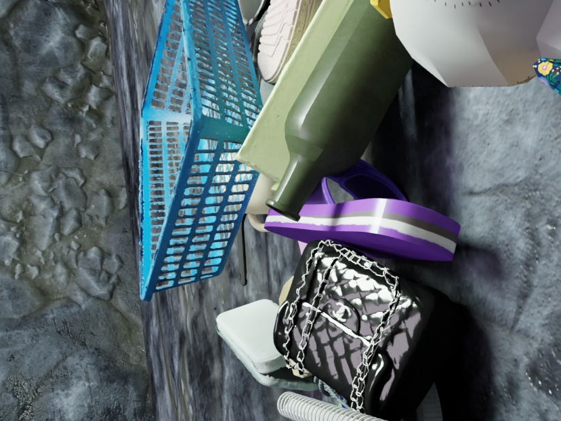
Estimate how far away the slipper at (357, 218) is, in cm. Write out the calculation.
Edge pixels: (270, 210), (458, 238)
Real size parallel to the image plane ≈ 17.8 cm
Size in pixels = √((458 - 270)² + (238 - 210)²) = 190 px
Focal length ≈ 620 px
Depth = focal length · real size / size in pixels = 620 · 17.8 / 190 = 58.1 cm
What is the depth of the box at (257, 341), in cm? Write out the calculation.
Edge pixels: (258, 300), (302, 390)
Real size parallel to the image plane ≈ 14.2 cm
Size in pixels = √((302 - 258)² + (390 - 300)²) = 100 px
Depth = focal length · real size / size in pixels = 620 · 14.2 / 100 = 88.0 cm
